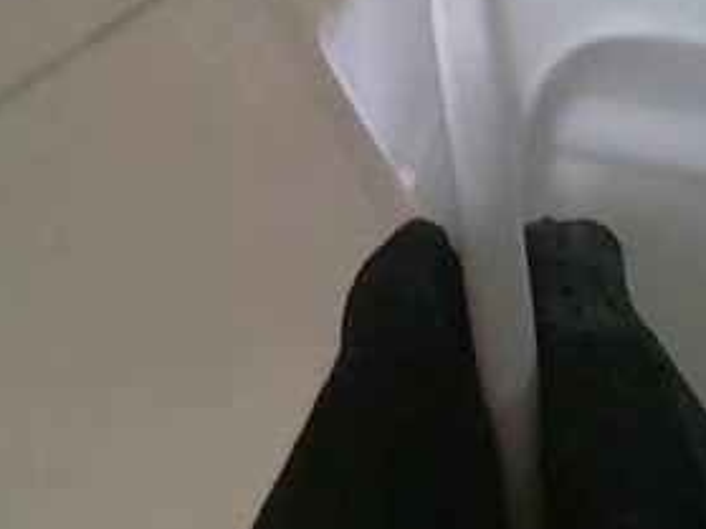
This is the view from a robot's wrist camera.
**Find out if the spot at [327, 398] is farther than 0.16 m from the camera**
no

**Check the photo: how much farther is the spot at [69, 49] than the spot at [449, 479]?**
About 0.616 m.

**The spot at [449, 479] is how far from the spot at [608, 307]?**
Best guess: 0.021 m.

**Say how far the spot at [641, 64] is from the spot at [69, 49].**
Estimated: 0.610 m.

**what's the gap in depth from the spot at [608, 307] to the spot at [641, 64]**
About 0.048 m further away.

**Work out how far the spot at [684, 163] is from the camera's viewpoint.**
0.143 m.

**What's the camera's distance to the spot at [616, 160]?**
It's about 0.138 m away.

